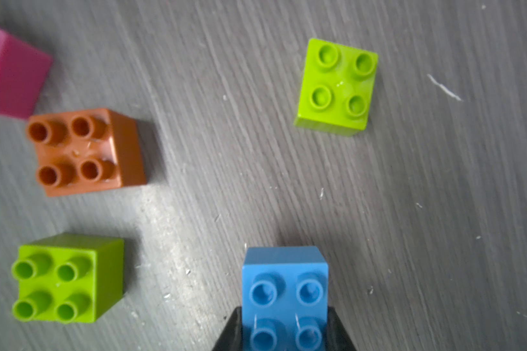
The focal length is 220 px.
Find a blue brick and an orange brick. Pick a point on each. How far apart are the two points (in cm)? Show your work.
Blue brick: pixel (284, 272), depth ≈ 7.4 cm
Orange brick: pixel (86, 143), depth ≈ 9.1 cm
Gap in the image plane ≈ 9.5 cm
Depth gap = 9.1 − 7.4 = 1.7 cm
Straight-line distance = √(gap in the image plane² + depth gap²) = √(9.5² + 1.7²) = 9.7 cm
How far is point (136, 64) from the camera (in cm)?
10.7
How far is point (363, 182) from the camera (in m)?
0.119
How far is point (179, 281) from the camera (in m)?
0.117
